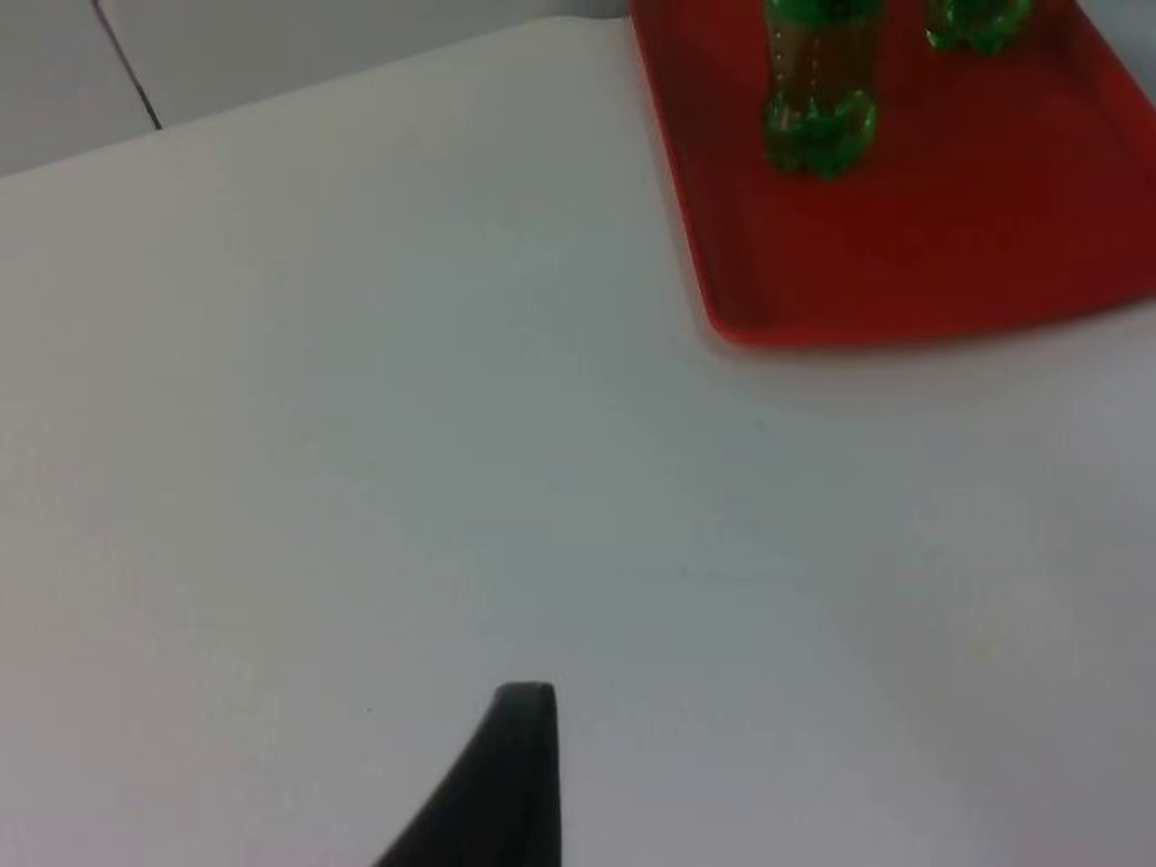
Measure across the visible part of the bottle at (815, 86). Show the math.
Actual size ≈ 5.5 cm
Edges: (769, 85), (874, 89)
Apparent size = √((874 − 769)² + (89 − 85)²) = 105 px
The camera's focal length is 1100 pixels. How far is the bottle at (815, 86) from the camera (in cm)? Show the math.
Depth = focal length × actual size / apparent size = 1100 × 5.5 / 105 = 57.6 cm
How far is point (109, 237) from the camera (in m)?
0.662
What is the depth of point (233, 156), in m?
0.699
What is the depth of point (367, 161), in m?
0.678
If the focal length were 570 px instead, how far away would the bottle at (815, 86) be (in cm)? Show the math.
Depth = focal length × actual size / apparent size = 570 × 5.5 / 105 = 29.9 cm
